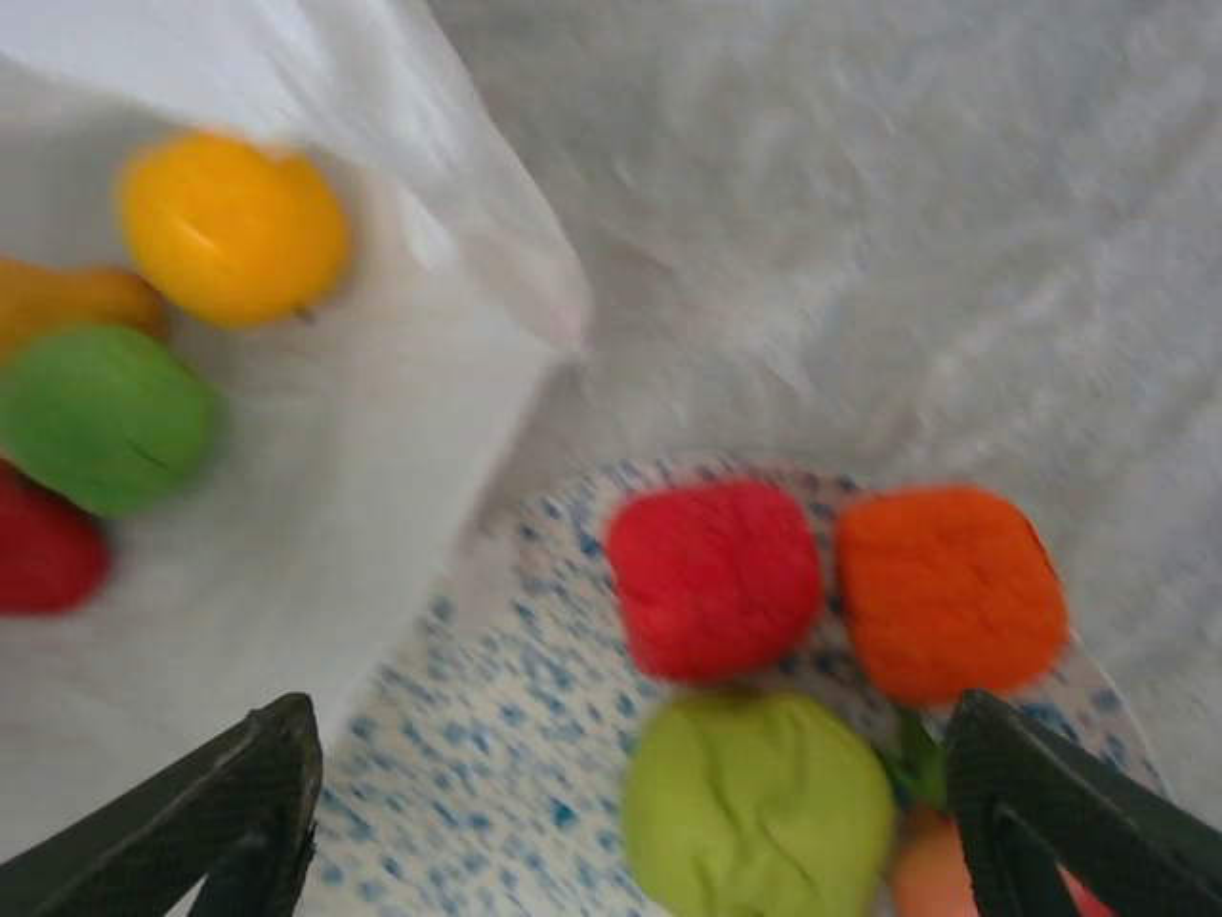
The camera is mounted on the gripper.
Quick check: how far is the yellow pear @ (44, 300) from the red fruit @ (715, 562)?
roughly 11.0 inches
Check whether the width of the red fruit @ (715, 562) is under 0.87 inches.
no
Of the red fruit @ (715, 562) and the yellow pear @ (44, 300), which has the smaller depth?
the red fruit
